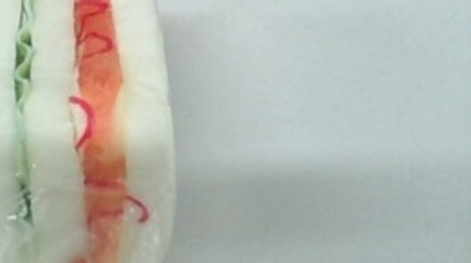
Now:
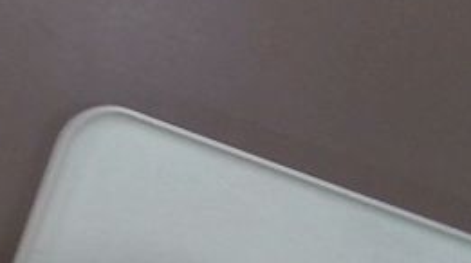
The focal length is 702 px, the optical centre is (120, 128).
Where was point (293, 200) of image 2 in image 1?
out of view
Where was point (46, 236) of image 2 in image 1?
out of view
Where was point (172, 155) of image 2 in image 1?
out of view
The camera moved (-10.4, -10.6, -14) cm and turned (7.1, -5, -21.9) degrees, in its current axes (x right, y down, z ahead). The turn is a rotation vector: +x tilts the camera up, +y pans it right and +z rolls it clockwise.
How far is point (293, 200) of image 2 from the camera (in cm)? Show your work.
Same point in image 1: out of view, so can't triangulate
Depth by eye ~ 42.8 cm
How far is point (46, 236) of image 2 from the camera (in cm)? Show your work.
Same point in image 1: out of view, so can't triangulate
Depth by eye ~ 43.5 cm
